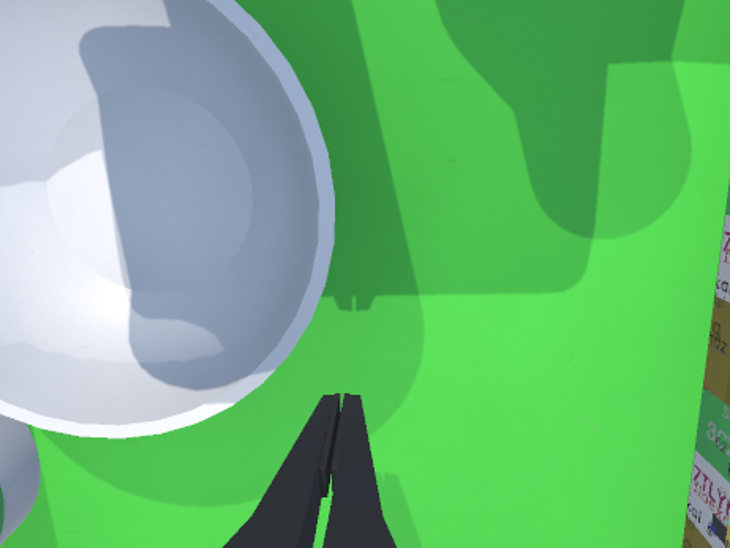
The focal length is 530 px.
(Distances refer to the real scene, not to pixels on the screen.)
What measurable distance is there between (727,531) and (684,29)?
0.403ft

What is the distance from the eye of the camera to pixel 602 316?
0.14 metres

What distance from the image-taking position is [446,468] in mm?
149

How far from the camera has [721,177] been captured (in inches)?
5.02

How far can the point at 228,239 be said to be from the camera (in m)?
0.13

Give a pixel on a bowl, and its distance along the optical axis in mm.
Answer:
(136, 199), 130 mm

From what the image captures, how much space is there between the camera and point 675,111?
12.4 cm

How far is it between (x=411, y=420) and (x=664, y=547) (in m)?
0.08

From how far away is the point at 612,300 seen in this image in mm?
136

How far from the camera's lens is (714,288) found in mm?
134

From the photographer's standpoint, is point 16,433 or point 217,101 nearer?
point 217,101

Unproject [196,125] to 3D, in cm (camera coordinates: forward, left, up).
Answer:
(12.5, 3.9, 3.5)

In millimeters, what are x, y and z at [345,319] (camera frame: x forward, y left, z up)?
(140, 5, -12)

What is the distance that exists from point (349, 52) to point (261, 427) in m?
0.10

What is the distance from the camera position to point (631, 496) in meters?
0.15

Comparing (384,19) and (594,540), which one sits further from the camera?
(594,540)

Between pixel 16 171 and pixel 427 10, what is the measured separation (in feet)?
0.34
